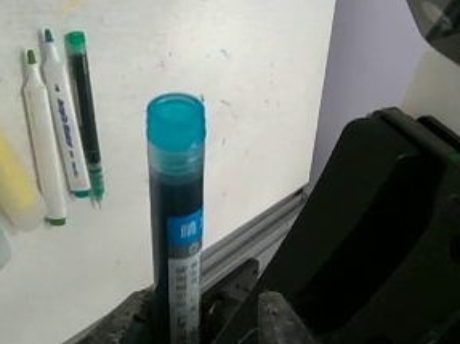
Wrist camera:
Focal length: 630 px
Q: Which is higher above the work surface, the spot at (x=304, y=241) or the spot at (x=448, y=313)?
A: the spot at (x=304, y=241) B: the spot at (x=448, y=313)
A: B: the spot at (x=448, y=313)
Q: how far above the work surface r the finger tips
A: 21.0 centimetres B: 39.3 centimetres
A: A: 21.0 centimetres
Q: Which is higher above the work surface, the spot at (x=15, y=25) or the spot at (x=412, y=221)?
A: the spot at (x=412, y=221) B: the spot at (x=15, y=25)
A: A: the spot at (x=412, y=221)
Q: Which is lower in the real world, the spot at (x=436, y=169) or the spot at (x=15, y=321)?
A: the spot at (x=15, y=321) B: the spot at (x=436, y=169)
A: A: the spot at (x=15, y=321)
